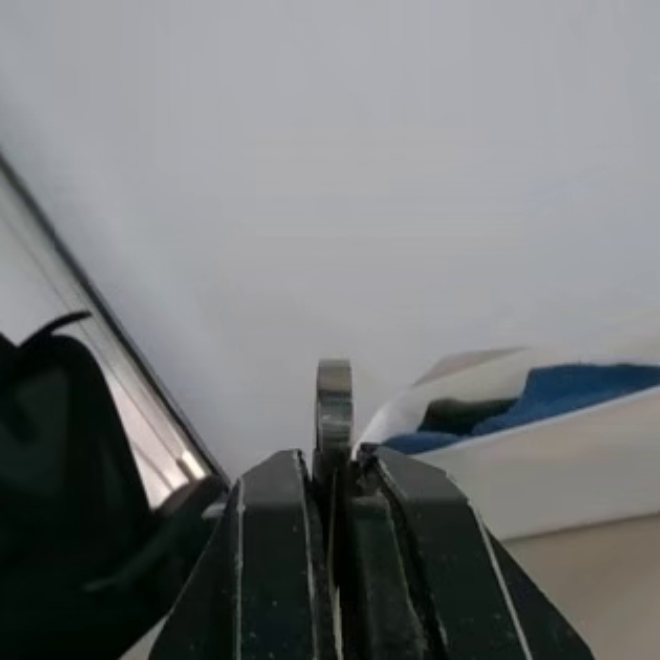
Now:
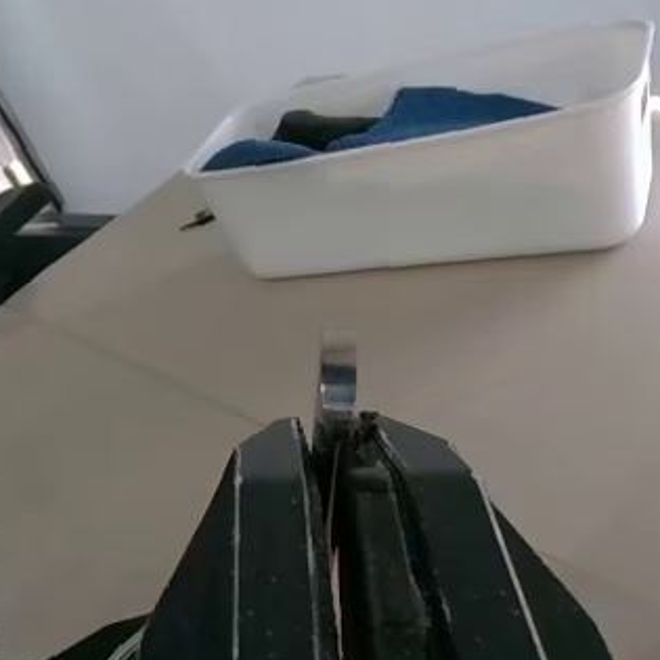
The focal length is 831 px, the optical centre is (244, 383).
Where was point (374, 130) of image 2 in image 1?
[514, 410]
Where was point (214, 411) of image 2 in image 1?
out of view
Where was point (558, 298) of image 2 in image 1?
out of view
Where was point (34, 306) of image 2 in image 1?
hidden
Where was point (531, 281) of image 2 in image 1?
out of view
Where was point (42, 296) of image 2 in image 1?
hidden
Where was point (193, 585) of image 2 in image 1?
on the gripper
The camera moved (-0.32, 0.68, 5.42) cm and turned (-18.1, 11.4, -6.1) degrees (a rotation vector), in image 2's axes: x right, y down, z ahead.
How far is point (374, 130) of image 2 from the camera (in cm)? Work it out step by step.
In image 1: (514, 410)
Lens distortion: small
Without the rotation = (514, 410) rotated by (18.1, -11.4, 6.1) degrees = (355, 166)
Shift in y = 166 − 130 = 36 px
Pixels from centre = 166 − 383 = -217 px
Depth = (focal length × move down − pixels from centre × move ahead) ÷ shift = (831 × 0.68 − (-217) × 5.42) ÷ 36 = (565.08 − (-1176.14)) ÷ 36 = 1741.22 ÷ 36 = 48.4 cm
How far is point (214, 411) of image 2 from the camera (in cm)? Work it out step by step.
In image 1: out of view, so can't triangulate
Estimated depth ≈ 44.4 cm
